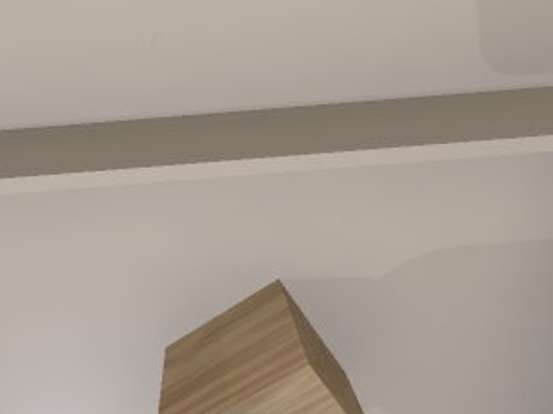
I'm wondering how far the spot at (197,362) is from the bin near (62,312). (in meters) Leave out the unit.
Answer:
0.050
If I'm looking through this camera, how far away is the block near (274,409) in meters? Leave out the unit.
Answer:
0.117
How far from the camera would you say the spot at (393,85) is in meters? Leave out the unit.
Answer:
0.148
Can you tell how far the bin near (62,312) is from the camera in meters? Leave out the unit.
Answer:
0.150
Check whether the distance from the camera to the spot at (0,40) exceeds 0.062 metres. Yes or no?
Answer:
Yes.
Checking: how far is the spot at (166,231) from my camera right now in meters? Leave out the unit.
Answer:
0.147
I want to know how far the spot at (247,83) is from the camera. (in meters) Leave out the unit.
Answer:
0.141
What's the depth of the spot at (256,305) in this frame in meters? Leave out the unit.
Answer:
0.151
